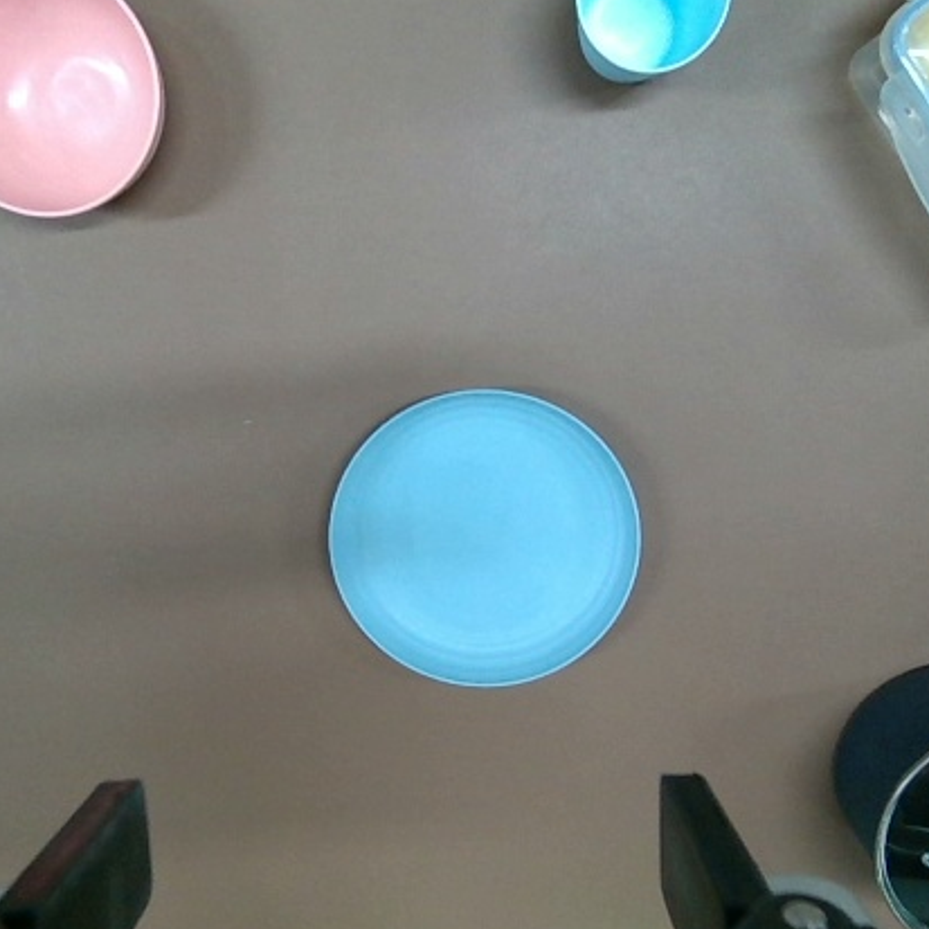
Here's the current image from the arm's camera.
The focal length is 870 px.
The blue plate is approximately 202 mm in width.
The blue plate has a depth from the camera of 576 mm.
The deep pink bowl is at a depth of 505 mm.
